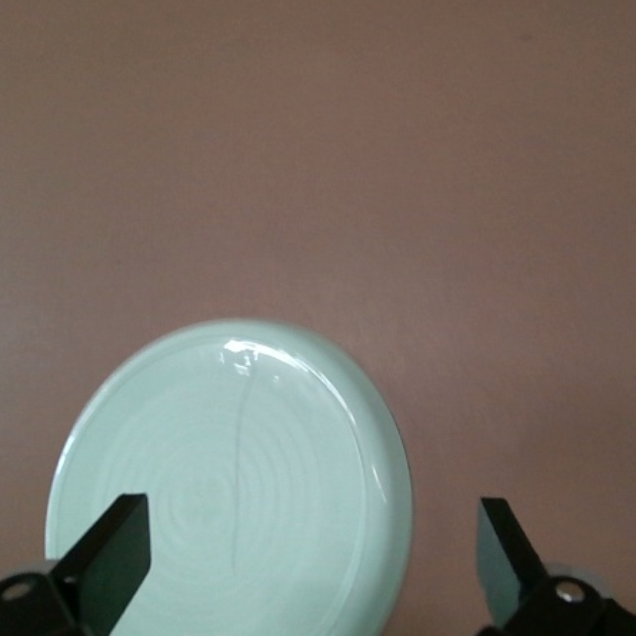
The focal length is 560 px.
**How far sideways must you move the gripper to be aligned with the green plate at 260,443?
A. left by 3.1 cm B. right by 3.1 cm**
A

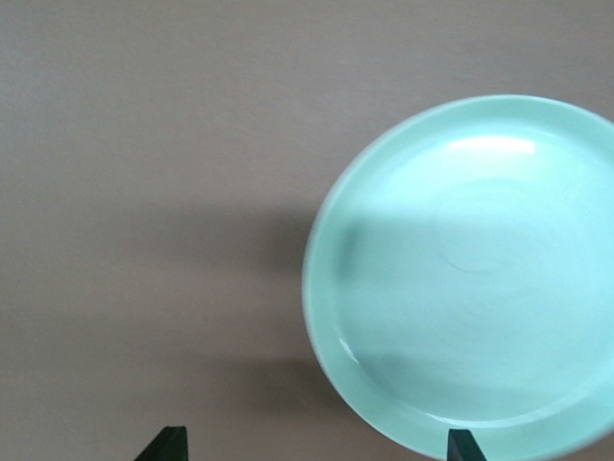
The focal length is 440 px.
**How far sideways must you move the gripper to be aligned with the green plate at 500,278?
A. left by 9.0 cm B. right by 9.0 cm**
B

